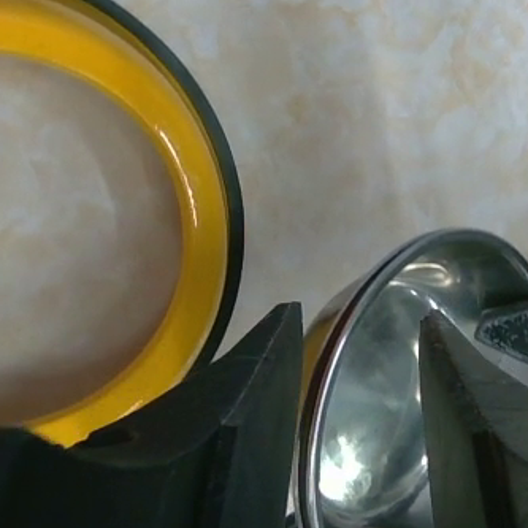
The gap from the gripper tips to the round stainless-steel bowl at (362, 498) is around 11.9 cm.
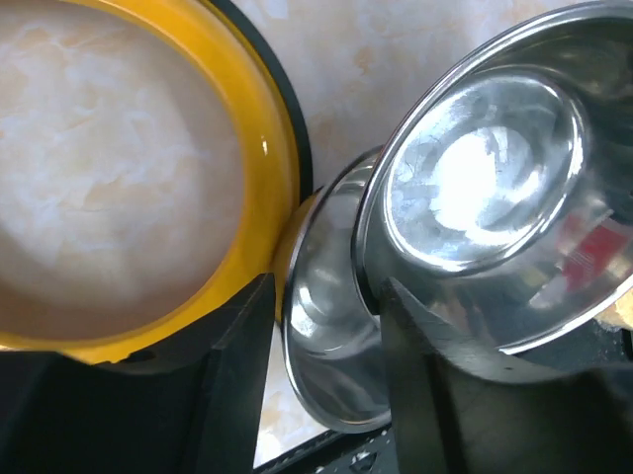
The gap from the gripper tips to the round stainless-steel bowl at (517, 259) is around 9.8 cm.
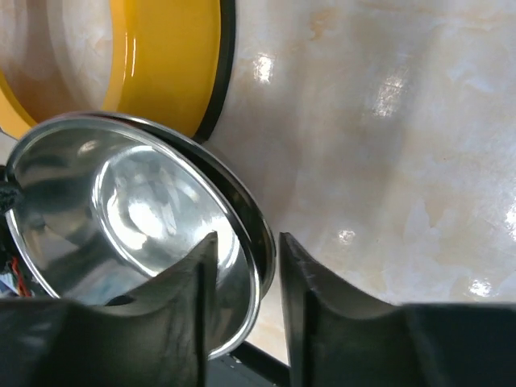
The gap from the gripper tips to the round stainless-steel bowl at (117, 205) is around 8.7 cm.
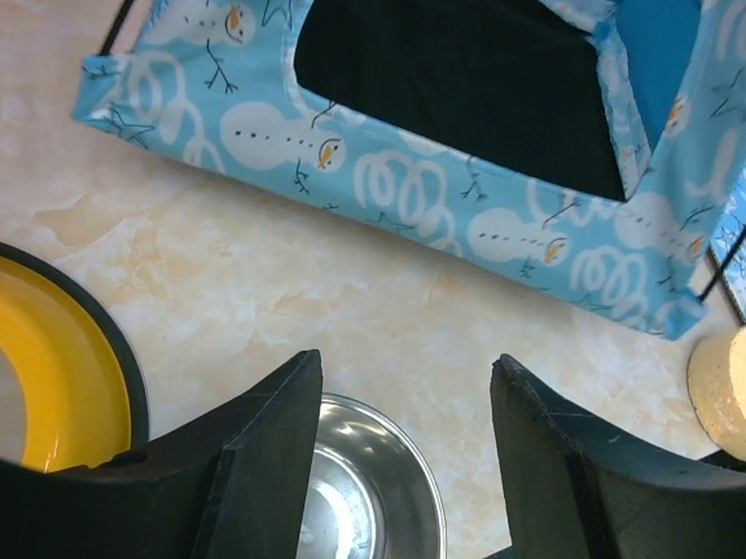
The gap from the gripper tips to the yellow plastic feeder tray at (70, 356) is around 17.1 cm.
